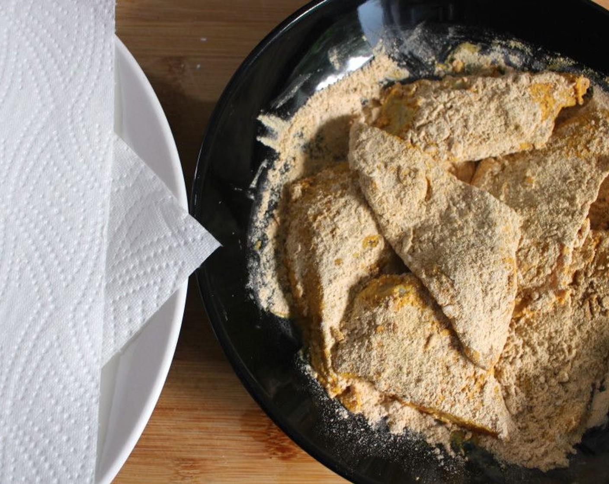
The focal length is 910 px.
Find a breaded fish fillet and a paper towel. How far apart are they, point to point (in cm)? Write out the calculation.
Breaded fish fillet: at (444, 237), depth ≈ 44.7 cm
Paper towel: at (144, 248), depth ≈ 42.8 cm
Offset in the image plane ≈ 14.3 cm
Depth offset = 44.7 − 42.8 = 1.9 cm
Distance = √(offset in the image plane² + depth offset²) = √(14.3² + 1.9²) = 14.4 cm
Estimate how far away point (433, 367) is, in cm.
43.8
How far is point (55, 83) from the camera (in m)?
0.438
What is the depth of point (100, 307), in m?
0.421
